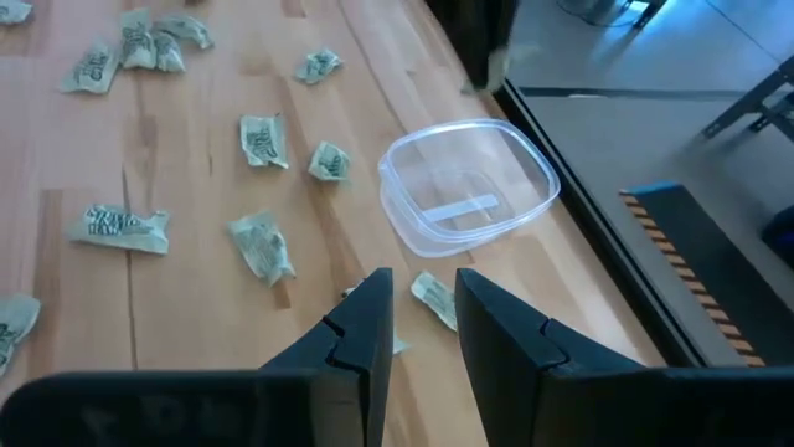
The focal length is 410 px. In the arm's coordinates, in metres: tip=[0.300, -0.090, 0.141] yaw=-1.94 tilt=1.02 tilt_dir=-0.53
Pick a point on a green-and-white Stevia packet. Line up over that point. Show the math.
Green-and-white Stevia packet: at (112, 227)
Spot straight below the gripper: (344, 411)
Offset right in the picture ≈ -0.149 m
Offset up in the picture ≈ 0.087 m
Picture right, in the arm's axes = (cos(yaw), sin(yaw)) = (cos(-1.94), sin(-1.94)) = (-0.361, -0.933)
Picture up, in the arm's axes = (-sin(yaw), cos(yaw)) = (0.933, -0.361)
Move = offset right × picture right + offset up × picture up = -0.149 × (-0.361, -0.933) + 0.087 × (0.933, -0.361) = (0.135, 0.108) m
New position = tip + move = (0.300, -0.090) + (0.135, 0.108) = (0.435, 0.018) m
Distance to move = √(0.135² + 0.108²) = 0.173 m
Already lined up (within 0.02 m)? 0.173 ≥ 0.02, so no
